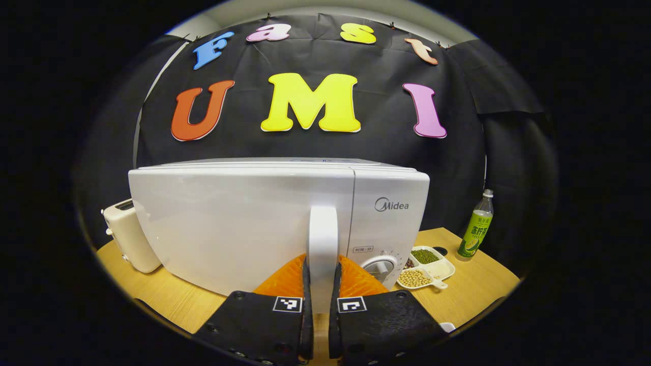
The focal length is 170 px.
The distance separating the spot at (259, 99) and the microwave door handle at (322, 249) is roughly 61.2 cm.
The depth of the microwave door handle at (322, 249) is 11.1 cm.
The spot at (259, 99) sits 49.5 cm from the camera.
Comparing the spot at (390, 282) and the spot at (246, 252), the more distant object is the spot at (390, 282).
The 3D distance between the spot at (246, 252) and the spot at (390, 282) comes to 17.9 cm.
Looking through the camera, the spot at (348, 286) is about 8.8 cm away.
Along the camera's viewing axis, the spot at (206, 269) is 14.1 cm out.
